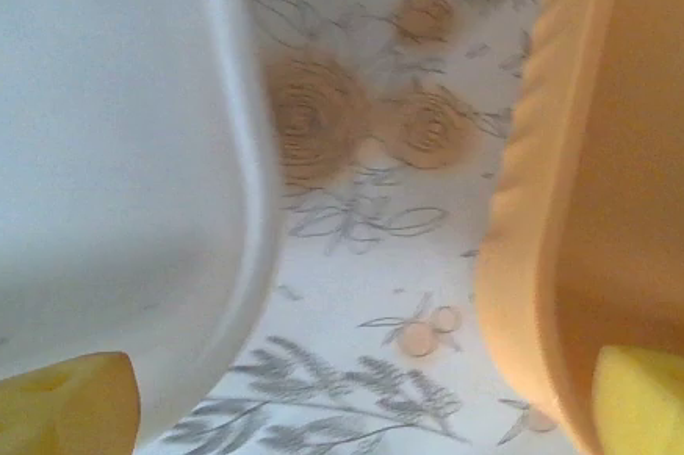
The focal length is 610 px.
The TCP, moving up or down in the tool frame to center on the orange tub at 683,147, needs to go 21 mm down.
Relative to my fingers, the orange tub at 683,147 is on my right.
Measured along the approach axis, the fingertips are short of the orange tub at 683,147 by 129 mm.
